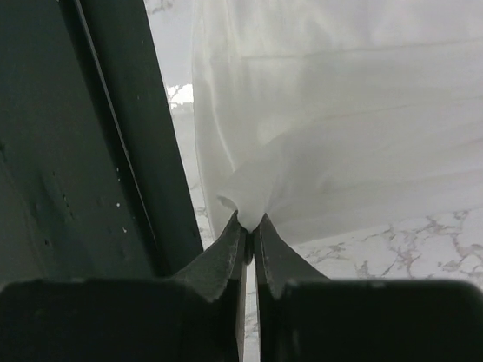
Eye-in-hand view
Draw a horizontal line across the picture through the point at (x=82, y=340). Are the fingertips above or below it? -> above
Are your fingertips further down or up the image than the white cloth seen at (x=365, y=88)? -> down
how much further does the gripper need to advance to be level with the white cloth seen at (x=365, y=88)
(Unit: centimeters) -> 7.5
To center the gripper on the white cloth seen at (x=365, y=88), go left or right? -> right
